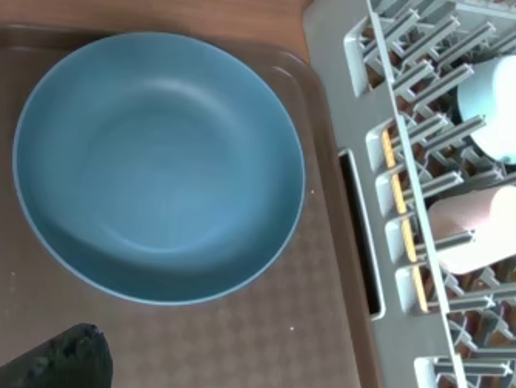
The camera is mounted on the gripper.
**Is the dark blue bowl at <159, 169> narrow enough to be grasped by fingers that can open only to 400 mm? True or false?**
True.

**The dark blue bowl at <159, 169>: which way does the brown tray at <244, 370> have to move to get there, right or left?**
left

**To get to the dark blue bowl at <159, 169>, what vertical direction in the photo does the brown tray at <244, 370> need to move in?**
up

